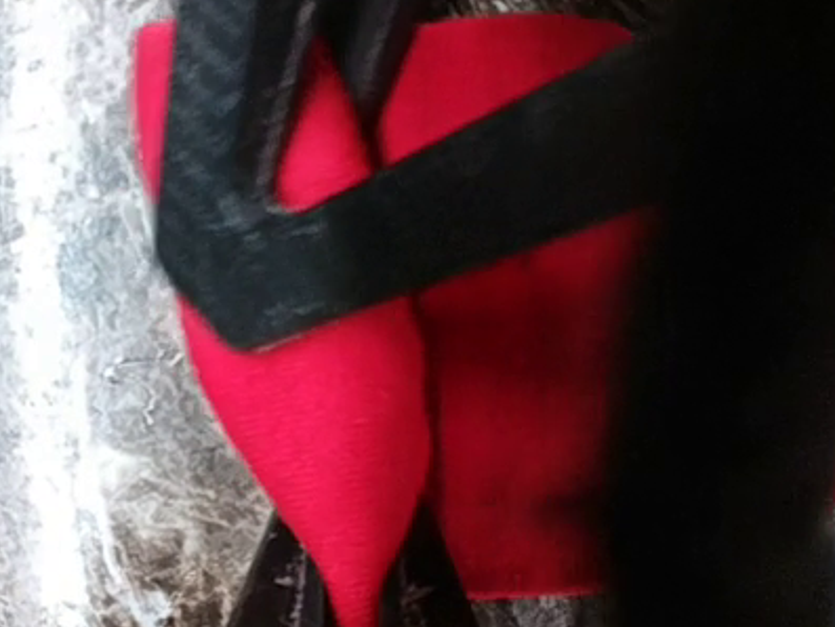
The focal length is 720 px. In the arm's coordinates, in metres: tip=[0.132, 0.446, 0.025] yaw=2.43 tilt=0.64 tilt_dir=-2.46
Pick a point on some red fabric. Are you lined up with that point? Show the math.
Red fabric: pixel (510, 346)
Going straight down, the gripper lands at: (336, 496)
Error right in the image ≈ 0.023 m
Error up in the image ≈ 0.021 m
Image right, in the arm's axes = (cos(yaw), sin(yaw)) = (cos(2.43), sin(2.43)) = (-0.757, 0.653)
Image up, in the arm's axes = (-sin(yaw), cos(yaw)) = (-0.653, -0.757)
Move = error right × image right + error up × image up = 0.023 × (-0.757, 0.653) + 0.021 × (-0.653, -0.757) = (-0.031, -0.001) m
Goal = tip + move = (0.132, 0.446) + (-0.031, -0.001) = (0.101, 0.445) m
Length of the move = √((-0.031)² + (-0.001)²) = 0.031 m
Lined up (within 0.02 m)? 0.031 ≥ 0.02, so no
